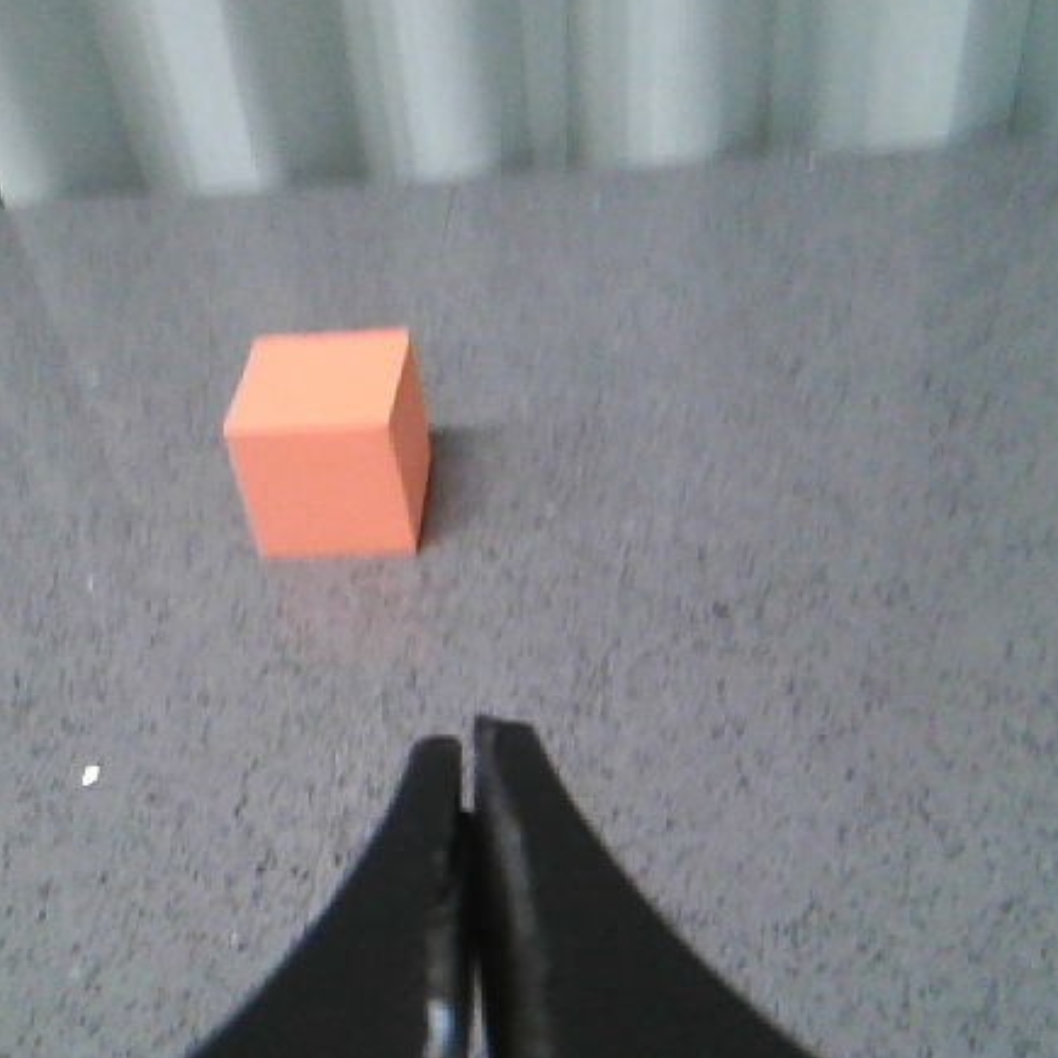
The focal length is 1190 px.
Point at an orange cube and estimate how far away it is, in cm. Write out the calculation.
Pixel: (324, 424)
Opposite edges: (320, 334), (334, 552)
Apparent size = sqrt((334 - 320)^2 + (552 - 334)^2) = 218 px
Real size ≈ 8.3 cm
Depth = focal length * real size / apparent size = 1190 * 8.3 / 218 = 45.3 cm
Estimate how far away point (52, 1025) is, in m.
0.32
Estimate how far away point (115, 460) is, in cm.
50.9
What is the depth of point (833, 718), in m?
0.37
